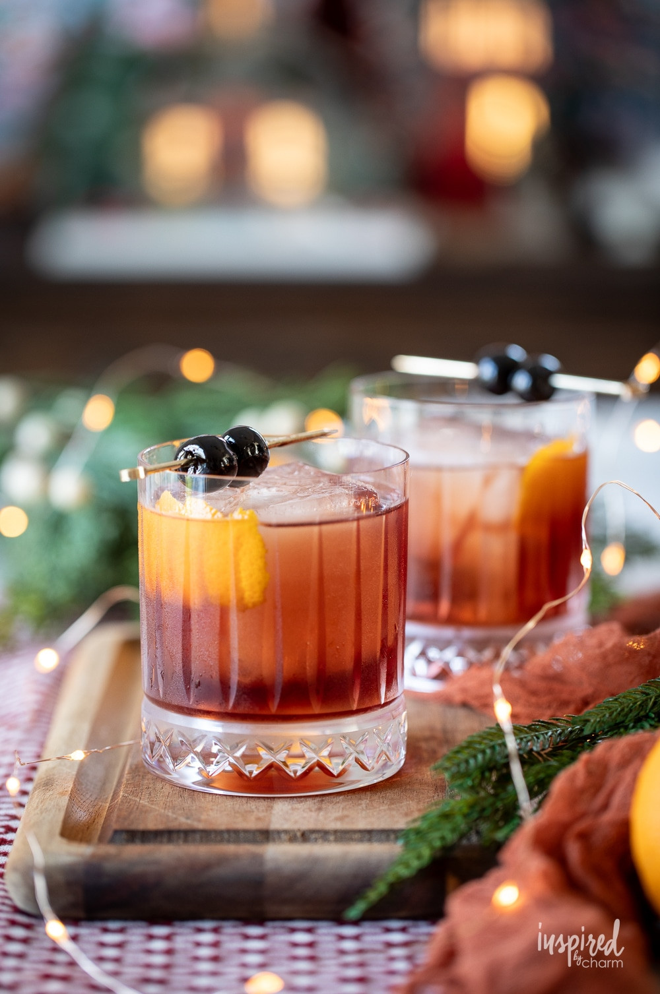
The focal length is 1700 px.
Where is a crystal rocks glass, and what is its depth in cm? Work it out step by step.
Location: (275, 621)
Edges: (255, 793), (296, 444)
Span in pixels = sqrt((296 - 255)^2 + (793 - 444)^2) = 351 px
Actual span ≈ 10.9 cm
Distance from the camera = focal length * actual span / span in pixels = 1700 * 10.9 / 351 = 52.8 cm
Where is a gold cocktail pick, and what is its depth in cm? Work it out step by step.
Location: (185, 462)
Edges: (119, 476), (336, 429)
Span in pixels = sqrt((336 - 119)^2 + (476 - 429)^2) = 222 px
Actual span ≈ 6.8 cm
Distance from the camera = focal length * actual span / span in pixels = 1700 * 6.8 / 222 = 52.1 cm
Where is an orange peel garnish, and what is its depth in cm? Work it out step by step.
Location: (551, 520)
Edges: (537, 609), (561, 438)
Span in pixels = sqrt((561 - 537)^2 + (609 - 438)^2) = 173 px
Actual span ≈ 6.5 cm
Distance from the camera = focal length * actual span / span in pixels = 1700 * 6.5 / 173 = 63.9 cm
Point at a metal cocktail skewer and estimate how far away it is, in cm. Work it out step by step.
Location: (555, 378)
Edges: (392, 362), (646, 390)
Span in pixels = sqrt((646 - 392)^2 + (390 - 362)^2) = 256 px
Actual span ≈ 10.5 cm
Distance from the camera = focal length * actual span / span in pixels = 1700 * 10.5 / 256 = 69.7 cm
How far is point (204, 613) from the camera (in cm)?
52.5
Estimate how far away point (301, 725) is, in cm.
52.5
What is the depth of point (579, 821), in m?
0.467
